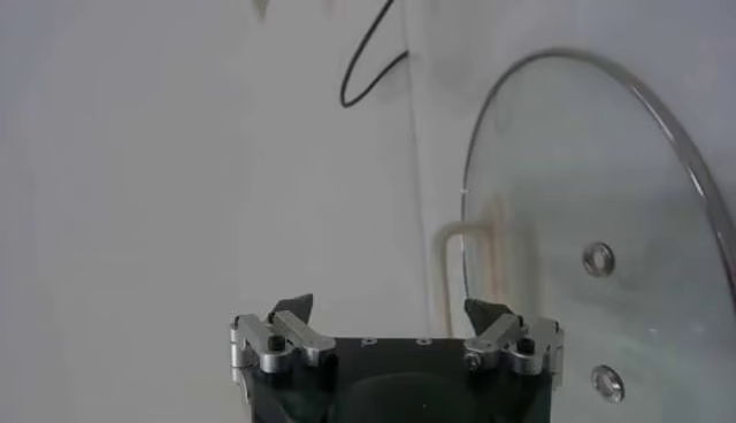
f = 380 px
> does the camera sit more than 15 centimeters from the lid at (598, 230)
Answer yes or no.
yes
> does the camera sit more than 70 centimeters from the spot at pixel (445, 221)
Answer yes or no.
no
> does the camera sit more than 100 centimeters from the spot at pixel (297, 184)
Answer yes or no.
no
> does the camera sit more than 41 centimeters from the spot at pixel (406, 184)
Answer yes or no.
yes
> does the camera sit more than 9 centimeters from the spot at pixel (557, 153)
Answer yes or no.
yes
